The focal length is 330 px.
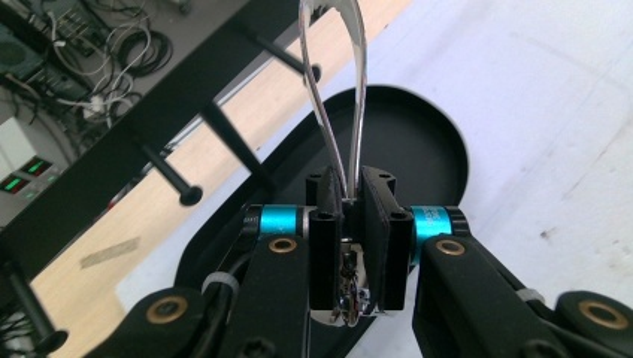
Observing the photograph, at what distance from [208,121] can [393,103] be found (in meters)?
0.203

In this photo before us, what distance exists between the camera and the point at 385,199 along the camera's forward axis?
90mm

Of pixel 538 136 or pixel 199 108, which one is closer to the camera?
pixel 199 108

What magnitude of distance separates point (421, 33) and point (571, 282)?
0.274 metres

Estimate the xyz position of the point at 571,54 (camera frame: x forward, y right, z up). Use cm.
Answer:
(31.9, 25.3, 12.4)

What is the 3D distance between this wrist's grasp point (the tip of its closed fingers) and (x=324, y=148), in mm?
206

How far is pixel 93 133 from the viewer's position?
44.83 inches

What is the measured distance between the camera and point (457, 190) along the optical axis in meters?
0.284

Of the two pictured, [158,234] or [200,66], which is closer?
[200,66]

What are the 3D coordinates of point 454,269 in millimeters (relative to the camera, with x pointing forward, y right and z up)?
(63, 27, -18)

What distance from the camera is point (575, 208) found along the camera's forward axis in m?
0.270

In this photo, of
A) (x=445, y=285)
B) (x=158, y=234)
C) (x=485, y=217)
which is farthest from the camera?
(x=158, y=234)

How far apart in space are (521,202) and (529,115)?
0.286ft

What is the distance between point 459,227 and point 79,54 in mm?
1601

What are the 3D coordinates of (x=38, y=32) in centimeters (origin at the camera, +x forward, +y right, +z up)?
(112.2, -97.1, 51.3)

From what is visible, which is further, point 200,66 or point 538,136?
point 538,136

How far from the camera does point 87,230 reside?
1.146ft

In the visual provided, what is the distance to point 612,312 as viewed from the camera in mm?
55

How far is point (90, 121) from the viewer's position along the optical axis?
45.59 inches

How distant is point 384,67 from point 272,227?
0.301 meters

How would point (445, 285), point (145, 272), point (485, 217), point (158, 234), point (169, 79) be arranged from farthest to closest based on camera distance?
point (158, 234)
point (145, 272)
point (485, 217)
point (169, 79)
point (445, 285)

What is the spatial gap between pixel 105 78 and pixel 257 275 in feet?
4.847

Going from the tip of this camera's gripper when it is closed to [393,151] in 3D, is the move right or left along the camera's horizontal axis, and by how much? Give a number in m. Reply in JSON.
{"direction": "right", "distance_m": 0.063}

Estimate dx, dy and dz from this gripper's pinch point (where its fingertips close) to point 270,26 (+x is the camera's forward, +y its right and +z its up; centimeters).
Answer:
(3.4, -3.1, 7.8)

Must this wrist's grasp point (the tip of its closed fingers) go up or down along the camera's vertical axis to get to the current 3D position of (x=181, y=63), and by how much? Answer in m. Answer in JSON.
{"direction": "up", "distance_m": 0.053}

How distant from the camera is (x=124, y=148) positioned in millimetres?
129

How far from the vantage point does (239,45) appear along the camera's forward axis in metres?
0.142
